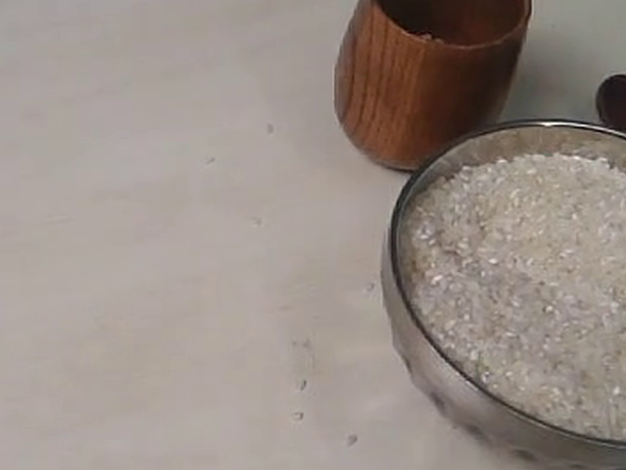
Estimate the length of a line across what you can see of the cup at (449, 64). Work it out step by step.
Actual size ≈ 7.1 cm
Edges: (346, 35), (508, 81)
Apparent size = √((508 − 346)² + (81 − 35)²) = 168 px
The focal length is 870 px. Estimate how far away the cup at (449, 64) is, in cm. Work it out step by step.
Depth = focal length × actual size / apparent size = 870 × 7.1 / 168 = 36.8 cm
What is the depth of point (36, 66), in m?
0.446
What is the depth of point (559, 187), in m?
0.347
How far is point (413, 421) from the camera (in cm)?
34.9
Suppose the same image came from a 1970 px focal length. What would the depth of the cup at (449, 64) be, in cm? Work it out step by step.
Depth = focal length × actual size / apparent size = 1970 × 7.1 / 168 = 83.3 cm
